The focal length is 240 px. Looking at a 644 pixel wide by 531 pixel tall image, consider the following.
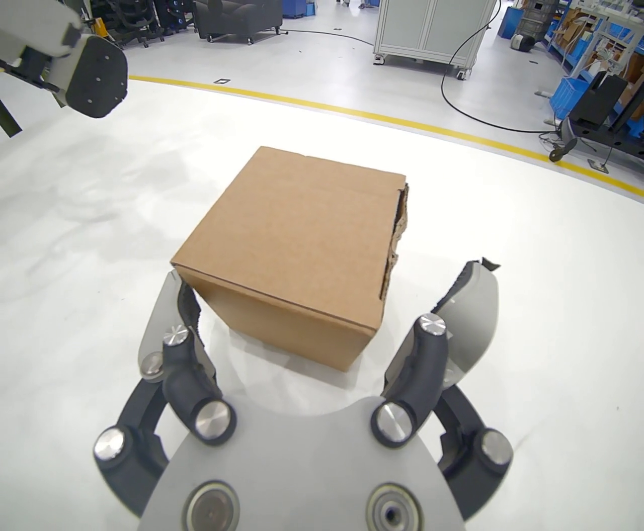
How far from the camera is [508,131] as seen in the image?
1.596m

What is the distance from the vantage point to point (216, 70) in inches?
91.83

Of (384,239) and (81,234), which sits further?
(81,234)

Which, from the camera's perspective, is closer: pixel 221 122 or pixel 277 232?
pixel 277 232

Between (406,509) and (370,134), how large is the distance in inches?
12.81

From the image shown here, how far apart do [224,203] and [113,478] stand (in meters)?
0.095

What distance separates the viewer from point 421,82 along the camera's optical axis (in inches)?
83.73

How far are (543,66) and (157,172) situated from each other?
474.1 cm

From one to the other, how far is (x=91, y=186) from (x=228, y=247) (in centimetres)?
25.8

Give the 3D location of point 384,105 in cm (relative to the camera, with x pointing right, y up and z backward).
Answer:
(55.5, 116.7, -180.8)

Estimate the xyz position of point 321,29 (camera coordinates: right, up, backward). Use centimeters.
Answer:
(14.3, 328.8, -329.5)

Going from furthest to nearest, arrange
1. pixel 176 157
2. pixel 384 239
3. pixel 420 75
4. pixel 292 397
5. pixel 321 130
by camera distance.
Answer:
pixel 420 75 → pixel 321 130 → pixel 176 157 → pixel 292 397 → pixel 384 239

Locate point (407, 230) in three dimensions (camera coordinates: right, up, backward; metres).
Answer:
(0.083, 0.023, -0.208)

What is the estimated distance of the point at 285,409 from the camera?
0.439 feet

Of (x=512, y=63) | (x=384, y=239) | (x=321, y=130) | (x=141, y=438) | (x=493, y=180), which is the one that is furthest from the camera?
(x=512, y=63)

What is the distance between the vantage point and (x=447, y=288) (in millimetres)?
175

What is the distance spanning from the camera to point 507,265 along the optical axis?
18.7cm

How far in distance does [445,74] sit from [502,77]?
720mm

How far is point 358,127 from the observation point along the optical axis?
0.301m

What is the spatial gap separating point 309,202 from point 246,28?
13.308ft

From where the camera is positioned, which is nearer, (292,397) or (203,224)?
(203,224)

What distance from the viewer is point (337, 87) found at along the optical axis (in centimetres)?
202.6

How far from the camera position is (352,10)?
4093 mm
